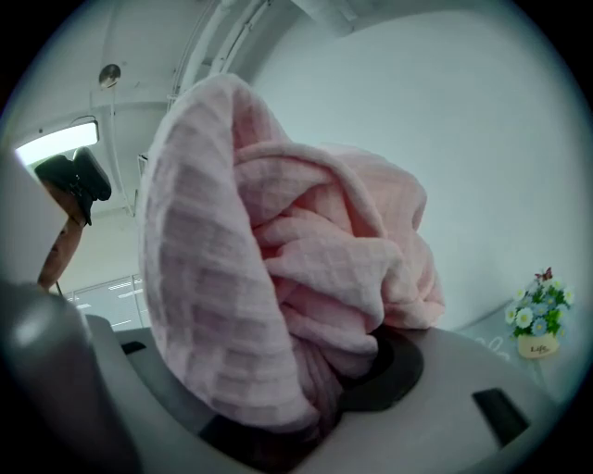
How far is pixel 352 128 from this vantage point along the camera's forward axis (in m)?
0.393

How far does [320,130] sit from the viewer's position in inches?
18.64

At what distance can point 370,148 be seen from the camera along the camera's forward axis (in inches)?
14.85

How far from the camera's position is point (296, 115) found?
0.523 metres

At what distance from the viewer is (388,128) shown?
32.0cm

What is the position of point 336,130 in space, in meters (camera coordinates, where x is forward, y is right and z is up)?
(0.432, 0.144, 0.384)

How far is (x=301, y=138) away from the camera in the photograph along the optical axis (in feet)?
1.770

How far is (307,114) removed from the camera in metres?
0.487

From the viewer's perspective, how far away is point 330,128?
445mm

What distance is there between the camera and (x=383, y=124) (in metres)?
0.327
